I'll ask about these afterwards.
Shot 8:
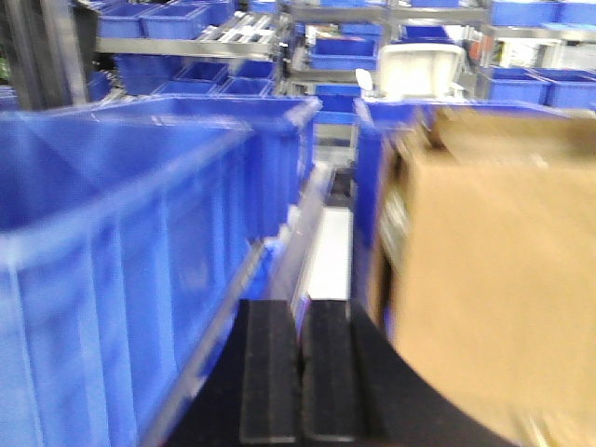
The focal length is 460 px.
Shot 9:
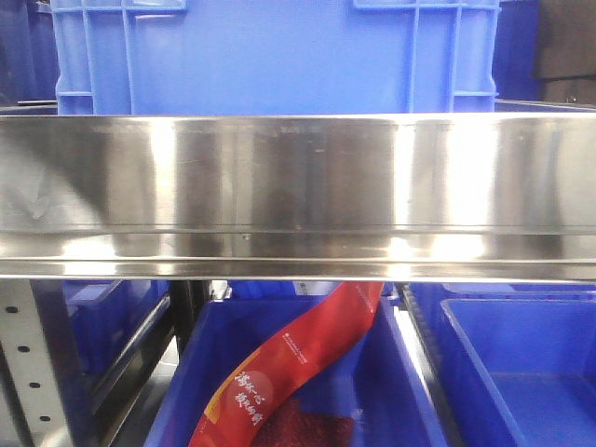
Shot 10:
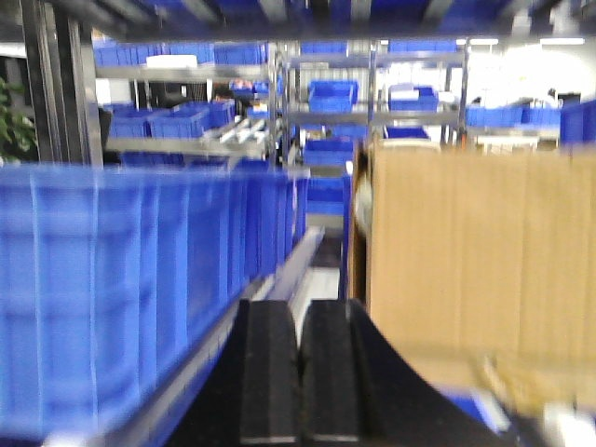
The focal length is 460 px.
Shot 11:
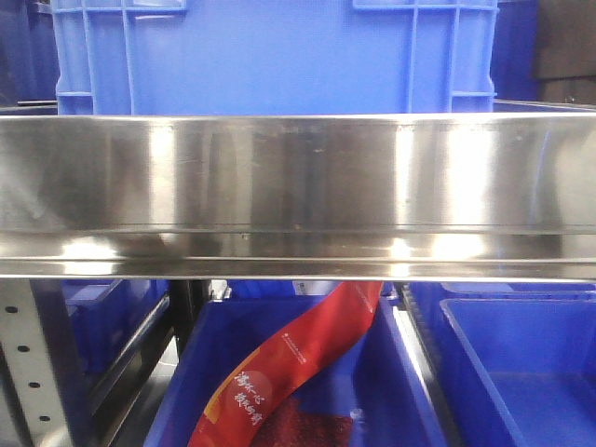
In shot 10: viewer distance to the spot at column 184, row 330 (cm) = 42.7
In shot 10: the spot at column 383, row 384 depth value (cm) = 8.1
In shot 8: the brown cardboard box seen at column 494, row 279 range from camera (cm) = 26.8
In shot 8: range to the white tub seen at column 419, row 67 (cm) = 232.5
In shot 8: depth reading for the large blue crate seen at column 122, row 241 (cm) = 25.8
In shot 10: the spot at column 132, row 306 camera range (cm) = 32.1
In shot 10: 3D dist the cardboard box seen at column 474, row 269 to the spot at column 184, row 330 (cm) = 25.8
